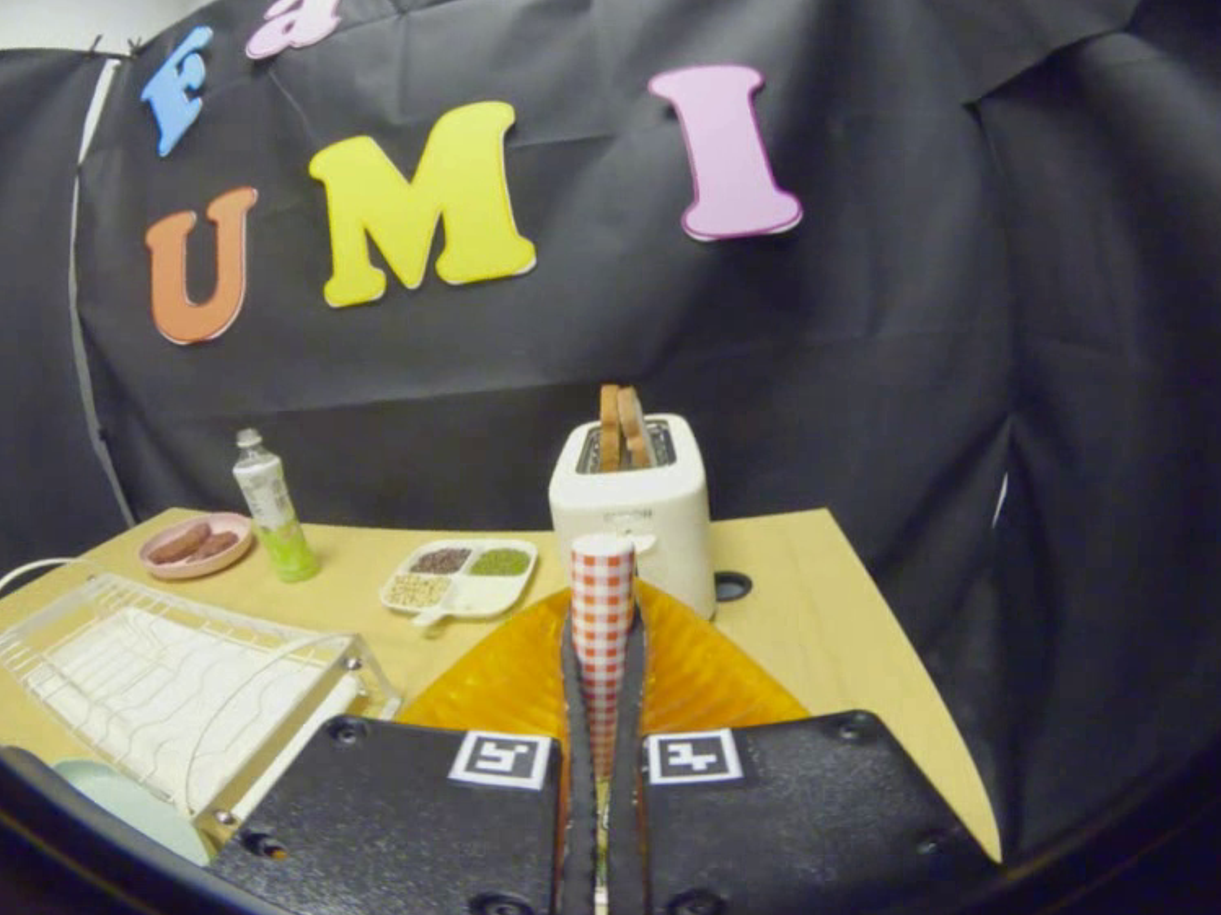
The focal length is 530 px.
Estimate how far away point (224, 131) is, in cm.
69.4
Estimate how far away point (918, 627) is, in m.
0.736
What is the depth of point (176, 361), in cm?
77.0
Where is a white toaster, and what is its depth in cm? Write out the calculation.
Location: (644, 504)
Edge pixels: (555, 527), (707, 514)
Apparent span = sqrt((707 - 555)**2 + (527 - 514)**2) = 153 px
Physical span ~ 11.2 cm
Depth = focal length * physical span / apparent span = 530 * 11.2 / 153 = 38.8 cm
